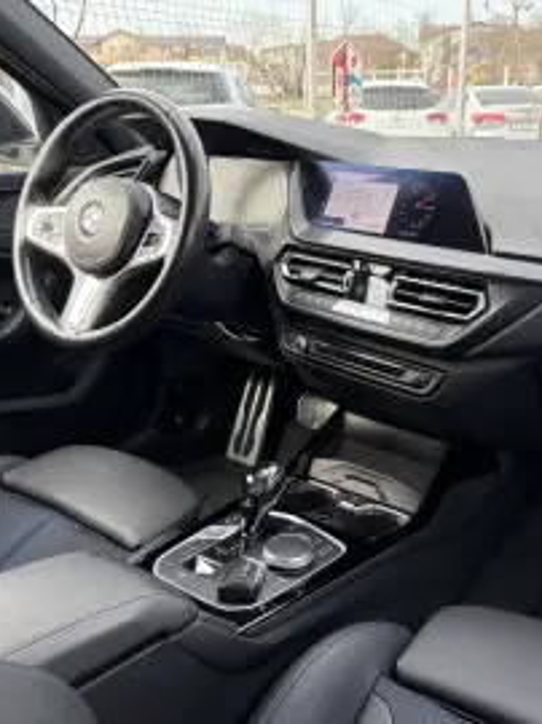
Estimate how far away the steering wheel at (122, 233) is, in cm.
102.9
